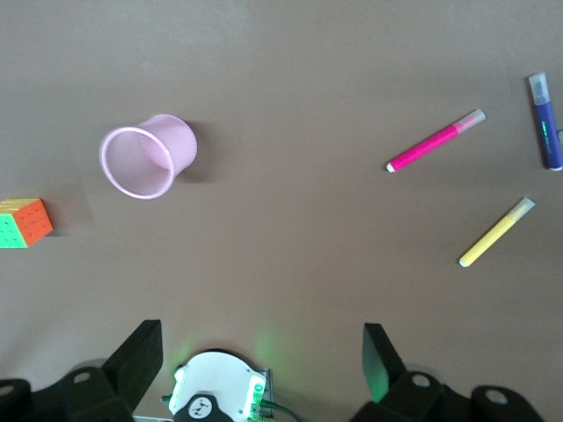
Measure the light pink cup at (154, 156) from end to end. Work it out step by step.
True span ≈ 12.4 cm
Edges: (106, 173), (196, 143)
Apparent span = √((196 - 106)² + (173 - 143)²) = 95 px
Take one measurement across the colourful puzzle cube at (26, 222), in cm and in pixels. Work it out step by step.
True span ≈ 7.7 cm
Edges: (26, 199), (26, 247)
Apparent span = 247 - 199 = 48 px
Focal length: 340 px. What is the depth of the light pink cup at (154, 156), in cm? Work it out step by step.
Distance from the camera = focal length × true span / apparent span = 340 × 12.4 / 95 = 44.4 cm
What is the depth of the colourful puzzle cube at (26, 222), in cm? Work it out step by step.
Distance from the camera = focal length × true span / apparent span = 340 × 7.7 / 48 = 54.5 cm
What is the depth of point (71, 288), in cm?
63.8
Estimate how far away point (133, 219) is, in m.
0.555
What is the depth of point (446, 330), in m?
0.599
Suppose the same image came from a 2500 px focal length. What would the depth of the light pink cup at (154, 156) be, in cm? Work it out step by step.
Distance from the camera = focal length × true span / apparent span = 2500 × 12.4 / 95 = 326.3 cm
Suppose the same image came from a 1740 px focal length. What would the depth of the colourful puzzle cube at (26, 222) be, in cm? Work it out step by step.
Distance from the camera = focal length × true span / apparent span = 1740 × 7.7 / 48 = 279.1 cm
